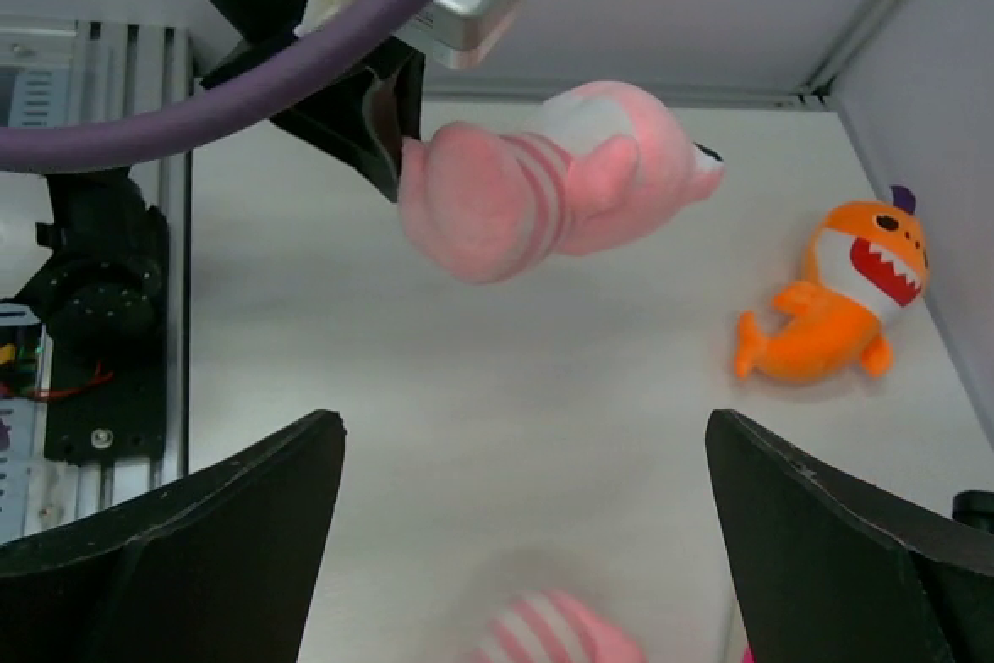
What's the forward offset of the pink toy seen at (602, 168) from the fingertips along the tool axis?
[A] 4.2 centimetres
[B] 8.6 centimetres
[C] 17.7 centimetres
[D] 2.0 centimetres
[C] 17.7 centimetres
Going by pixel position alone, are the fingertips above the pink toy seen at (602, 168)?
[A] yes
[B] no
[B] no
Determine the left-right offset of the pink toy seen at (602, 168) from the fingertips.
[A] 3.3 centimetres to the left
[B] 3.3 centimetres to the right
[B] 3.3 centimetres to the right
